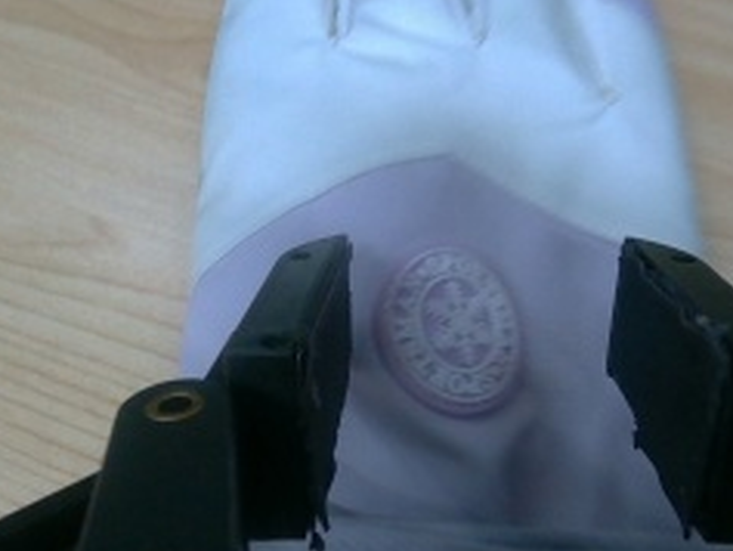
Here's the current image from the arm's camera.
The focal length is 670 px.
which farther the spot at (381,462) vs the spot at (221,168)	spot at (221,168)
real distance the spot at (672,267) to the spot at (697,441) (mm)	24
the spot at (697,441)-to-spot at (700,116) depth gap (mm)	103
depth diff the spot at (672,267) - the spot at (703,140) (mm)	-86
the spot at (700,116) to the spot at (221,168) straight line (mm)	127
